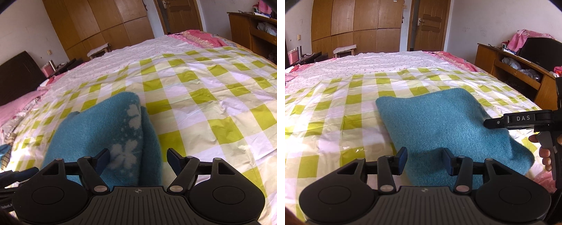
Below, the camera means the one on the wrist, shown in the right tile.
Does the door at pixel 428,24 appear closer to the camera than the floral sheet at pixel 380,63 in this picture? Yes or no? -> no
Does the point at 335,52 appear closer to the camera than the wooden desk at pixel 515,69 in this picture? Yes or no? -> no
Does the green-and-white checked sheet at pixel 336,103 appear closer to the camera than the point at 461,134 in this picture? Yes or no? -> no
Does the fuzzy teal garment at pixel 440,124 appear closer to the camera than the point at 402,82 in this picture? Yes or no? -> yes
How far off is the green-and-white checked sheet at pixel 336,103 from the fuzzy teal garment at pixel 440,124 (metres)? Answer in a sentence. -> The segment joining the fuzzy teal garment at pixel 440,124 and the green-and-white checked sheet at pixel 336,103 has a length of 0.327 m.
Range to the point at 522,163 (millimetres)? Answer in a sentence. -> The z-distance from the camera to the point at 522,163 is 145 mm.
